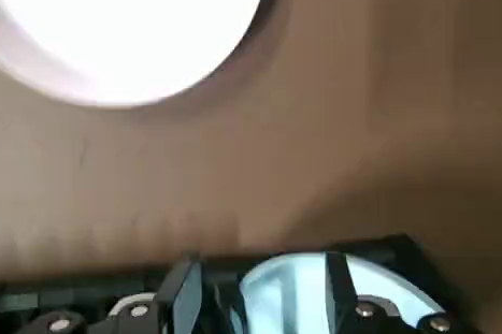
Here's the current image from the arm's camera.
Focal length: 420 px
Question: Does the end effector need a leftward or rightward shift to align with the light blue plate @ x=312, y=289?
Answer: My answer: right.

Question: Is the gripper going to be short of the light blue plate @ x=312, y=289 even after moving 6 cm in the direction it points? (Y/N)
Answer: Y

